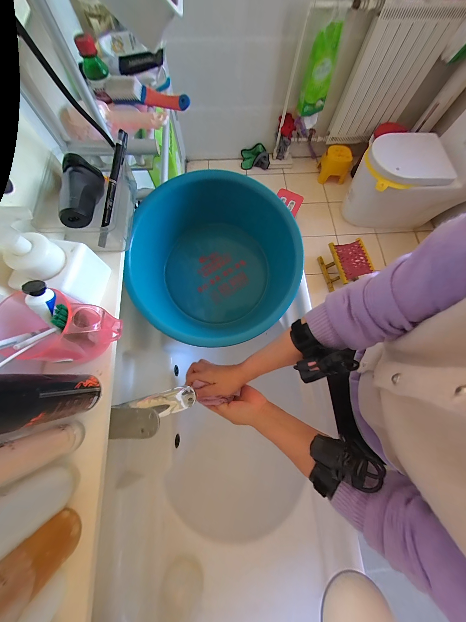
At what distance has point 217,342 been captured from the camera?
16.48 inches

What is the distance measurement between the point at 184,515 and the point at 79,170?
657 millimetres

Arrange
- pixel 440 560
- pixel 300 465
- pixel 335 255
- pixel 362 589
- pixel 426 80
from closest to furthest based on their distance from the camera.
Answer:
pixel 440 560, pixel 362 589, pixel 300 465, pixel 335 255, pixel 426 80

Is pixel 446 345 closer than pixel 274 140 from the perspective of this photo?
Yes

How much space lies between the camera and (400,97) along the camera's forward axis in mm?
1742

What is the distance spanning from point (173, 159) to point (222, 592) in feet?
3.943

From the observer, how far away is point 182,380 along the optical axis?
53.6 cm

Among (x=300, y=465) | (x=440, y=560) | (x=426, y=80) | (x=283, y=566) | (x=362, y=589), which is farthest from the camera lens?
(x=426, y=80)

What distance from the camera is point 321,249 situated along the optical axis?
1.677m

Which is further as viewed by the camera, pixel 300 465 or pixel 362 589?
pixel 300 465

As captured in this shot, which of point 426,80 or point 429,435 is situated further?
point 426,80

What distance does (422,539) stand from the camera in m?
0.214

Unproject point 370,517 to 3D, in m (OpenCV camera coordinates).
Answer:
(0.179, 0.270, 0.272)

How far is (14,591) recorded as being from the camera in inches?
6.21

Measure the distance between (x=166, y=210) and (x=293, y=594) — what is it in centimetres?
84.0

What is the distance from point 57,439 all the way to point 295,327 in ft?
1.144

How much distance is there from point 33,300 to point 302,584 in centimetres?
67.0

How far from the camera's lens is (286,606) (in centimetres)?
39.6

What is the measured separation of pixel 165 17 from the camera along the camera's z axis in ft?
0.768

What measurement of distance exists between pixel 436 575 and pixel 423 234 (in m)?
2.359

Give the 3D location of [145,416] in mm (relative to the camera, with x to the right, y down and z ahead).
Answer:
(-133, 160, 316)

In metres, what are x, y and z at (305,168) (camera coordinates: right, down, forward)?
(0.693, -1.370, 1.994)

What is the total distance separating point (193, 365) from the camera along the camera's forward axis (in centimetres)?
48.2
